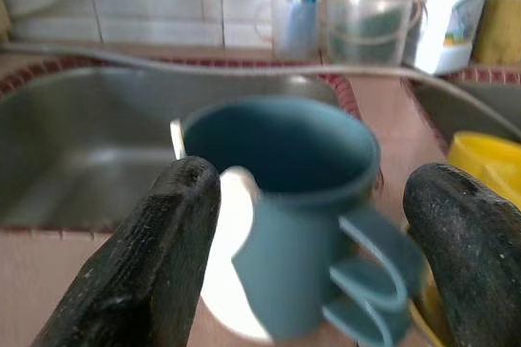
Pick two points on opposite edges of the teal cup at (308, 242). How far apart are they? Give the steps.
Real span: about 10.9 cm
Opposite edges: (291, 97), (319, 325)
Apparent span = sqrt((319 - 291)^2 + (325 - 97)^2) = 230 px
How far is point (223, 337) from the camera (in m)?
0.182
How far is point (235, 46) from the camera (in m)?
0.590
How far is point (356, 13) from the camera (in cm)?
45.5
